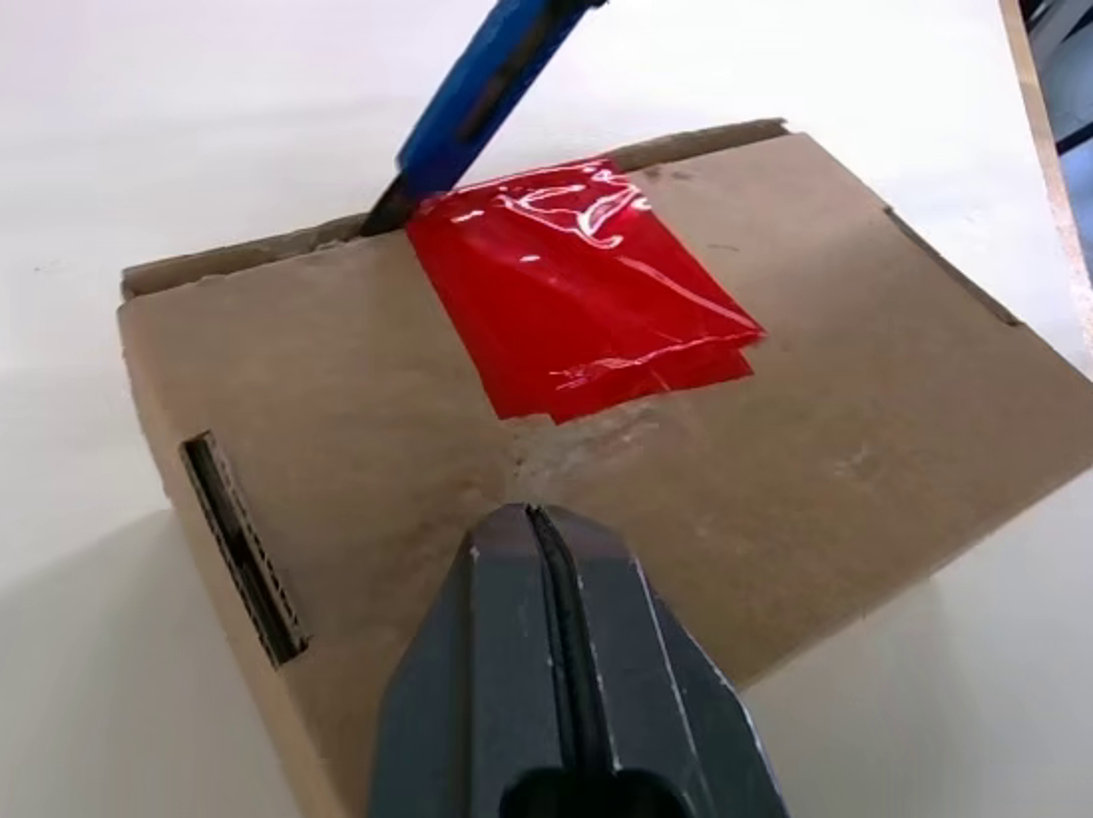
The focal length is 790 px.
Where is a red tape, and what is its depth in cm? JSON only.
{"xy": [584, 309], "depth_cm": 12.6}
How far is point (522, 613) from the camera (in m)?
0.069
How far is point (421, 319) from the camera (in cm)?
12.1
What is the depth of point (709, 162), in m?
0.156
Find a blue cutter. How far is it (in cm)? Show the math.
Location: (522, 34)
Edge pixels: (442, 84), (497, 129)
Span in the image = sqrt((497 - 442)^2 + (129 - 84)^2) = 71 px
Actual span ≈ 1.1 cm
Distance from the camera = focal length * actual span / span in the image = 790 * 1.1 / 71 = 12.2 cm
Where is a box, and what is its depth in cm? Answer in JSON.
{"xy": [327, 438], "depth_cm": 10.8}
